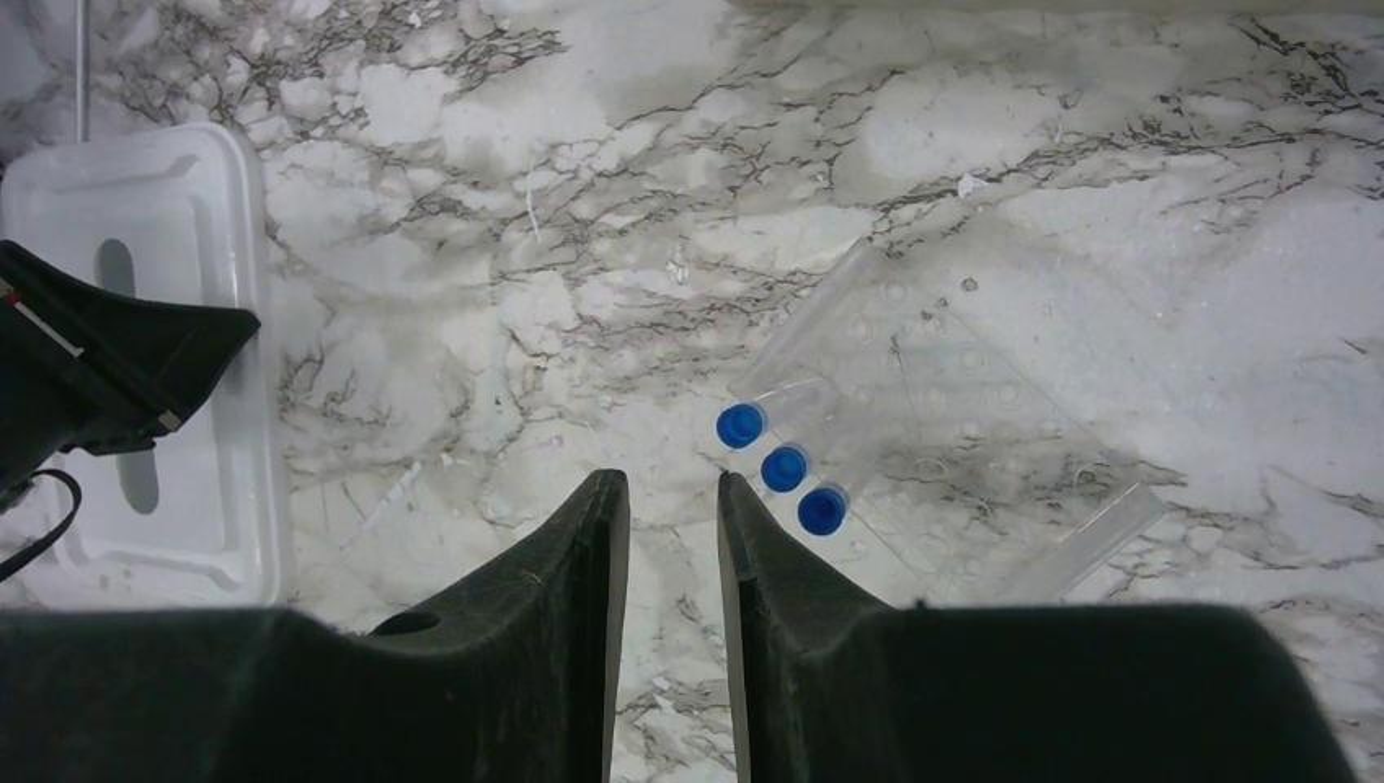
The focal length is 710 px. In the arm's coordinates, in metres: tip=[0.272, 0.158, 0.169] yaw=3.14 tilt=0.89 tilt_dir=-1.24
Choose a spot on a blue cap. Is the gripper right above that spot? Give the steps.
Blue cap: pixel (741, 420)
Spot straight below the gripper: (828, 424)
Gap right in the picture: about -0.007 m
Gap up in the picture: about 0.008 m
Picture right, in the arm's axes = (cos(yaw), sin(yaw)) = (cos(3.14), sin(3.14)) = (-1.000, 0.002)
Picture up, in the arm's axes = (-sin(yaw), cos(yaw)) = (-0.002, -1.000)
Move = gap right * picture right + gap up * picture up = -0.007 * (-1.000, 0.002) + 0.008 * (-0.002, -1.000) = (0.007, -0.008) m
New position = tip + move = (0.272, 0.158) + (0.007, -0.008) = (0.279, 0.150) m
Length of the move = sqrt(0.007^2 + (-0.008)^2) = 0.011 m
Lined up (within 0.02 m)? 0.011 < 0.02, so yes
